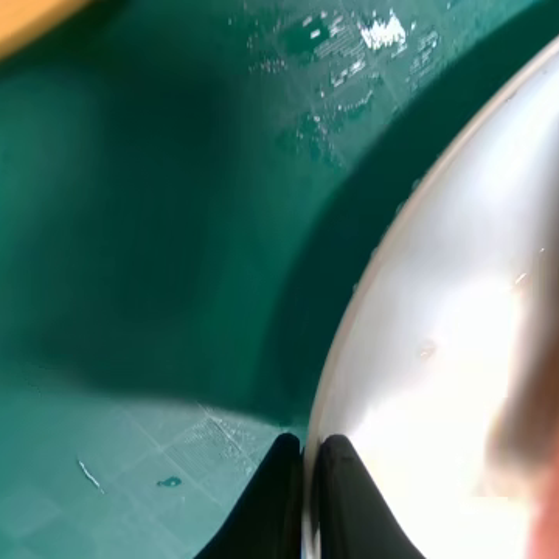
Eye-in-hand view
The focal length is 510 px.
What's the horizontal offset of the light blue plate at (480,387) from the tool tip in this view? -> right 3.7 cm
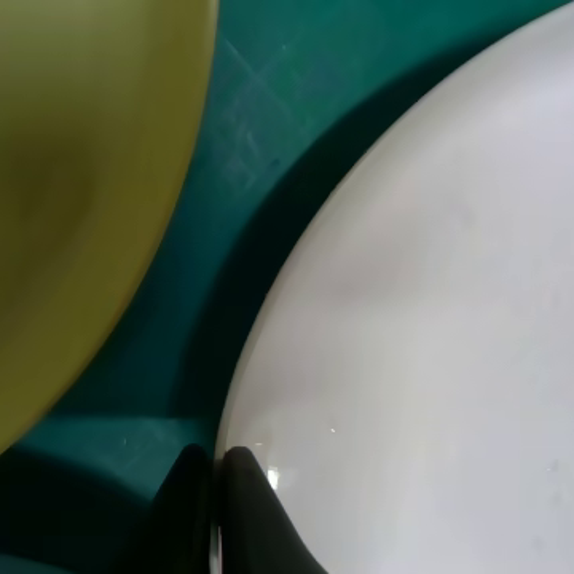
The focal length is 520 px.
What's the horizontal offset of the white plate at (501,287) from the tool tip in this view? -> right 6.2 cm
